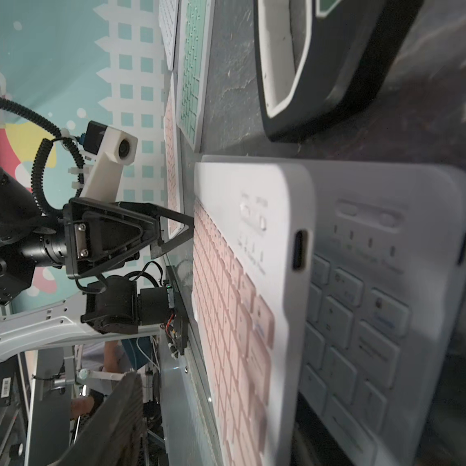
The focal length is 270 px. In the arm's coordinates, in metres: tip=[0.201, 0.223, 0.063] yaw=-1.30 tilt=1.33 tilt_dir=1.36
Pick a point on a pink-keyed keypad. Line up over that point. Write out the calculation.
Pink-keyed keypad: pixel (238, 320)
Going straight down, the gripper lands at: (334, 375)
Error right in the picture ≈ -0.010 m
Error up in the picture ≈ 0.020 m
Picture right, in the arm's axes = (cos(yaw), sin(yaw)) = (cos(-1.30), sin(-1.30)) = (0.267, -0.964)
Picture up, in the arm's axes = (-sin(yaw), cos(yaw)) = (0.964, 0.267)
Move = error right × picture right + error up × picture up = -0.010 × (0.267, -0.964) + 0.020 × (0.964, 0.267) = (0.017, 0.015) m
Target = tip + move = (0.201, 0.223) + (0.017, 0.015) = (0.218, 0.238) m
Distance to move = √(0.017² + 0.015²) = 0.023 m
Lined up already (within 0.02 m)? 0.023 ≥ 0.02, so no
